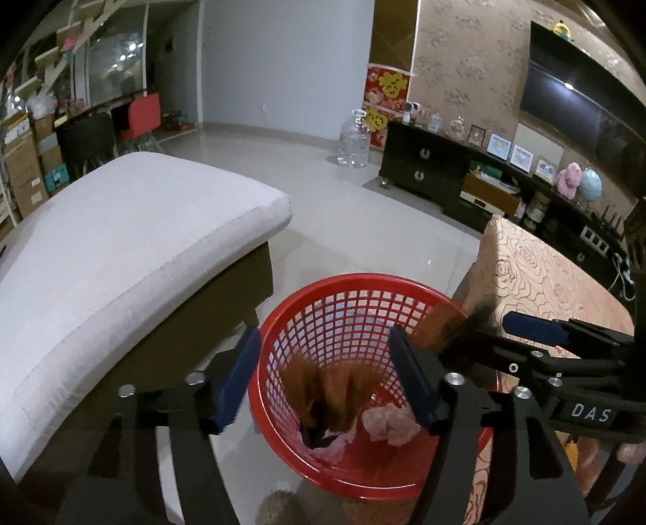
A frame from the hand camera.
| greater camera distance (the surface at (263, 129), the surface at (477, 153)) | the surface at (263, 129) |
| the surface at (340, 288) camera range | 25.5 cm |
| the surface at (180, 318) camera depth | 37.4 cm |
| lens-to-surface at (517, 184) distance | 105.8 cm |
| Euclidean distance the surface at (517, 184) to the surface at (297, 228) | 127.8 cm |
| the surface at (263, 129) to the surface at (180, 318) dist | 251.4 cm |
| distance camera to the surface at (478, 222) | 124.1 cm |
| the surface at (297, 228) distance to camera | 111.3 cm |
